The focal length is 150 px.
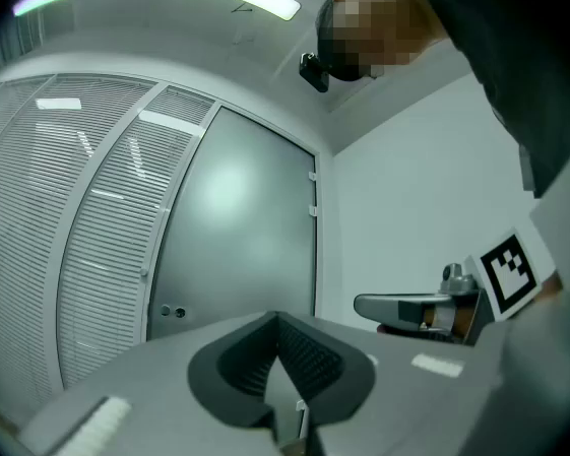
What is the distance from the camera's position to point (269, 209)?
32.12 inches

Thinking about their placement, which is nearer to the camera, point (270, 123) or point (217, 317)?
point (217, 317)

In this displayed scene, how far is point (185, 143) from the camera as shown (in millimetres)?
635

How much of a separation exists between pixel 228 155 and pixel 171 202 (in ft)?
1.30

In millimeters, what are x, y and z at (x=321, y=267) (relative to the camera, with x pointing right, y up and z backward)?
(216, -232, -869)

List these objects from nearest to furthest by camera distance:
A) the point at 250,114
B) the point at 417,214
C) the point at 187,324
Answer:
the point at 187,324, the point at 417,214, the point at 250,114

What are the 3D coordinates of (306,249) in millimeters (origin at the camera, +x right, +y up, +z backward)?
(124, -123, -875)

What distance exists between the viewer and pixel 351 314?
32.05 inches

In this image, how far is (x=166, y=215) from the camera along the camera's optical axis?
52.4 centimetres

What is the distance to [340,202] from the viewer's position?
114.2 centimetres

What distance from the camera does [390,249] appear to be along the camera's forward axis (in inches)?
29.72

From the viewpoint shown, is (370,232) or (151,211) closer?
(151,211)

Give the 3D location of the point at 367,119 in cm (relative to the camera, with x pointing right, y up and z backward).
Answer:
(74.8, 99.8, -116.1)

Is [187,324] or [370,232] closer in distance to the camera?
[187,324]

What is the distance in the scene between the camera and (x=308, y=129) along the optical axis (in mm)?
1205

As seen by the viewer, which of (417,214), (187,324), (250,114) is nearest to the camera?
(187,324)

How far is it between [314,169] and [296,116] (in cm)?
53.9

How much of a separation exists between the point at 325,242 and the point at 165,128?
111.2cm

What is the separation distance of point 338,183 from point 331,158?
0.23 meters

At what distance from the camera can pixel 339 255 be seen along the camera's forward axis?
0.97 m

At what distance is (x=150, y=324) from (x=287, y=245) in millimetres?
715

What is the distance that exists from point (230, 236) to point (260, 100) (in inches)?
43.70

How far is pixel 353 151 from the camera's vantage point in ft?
3.84
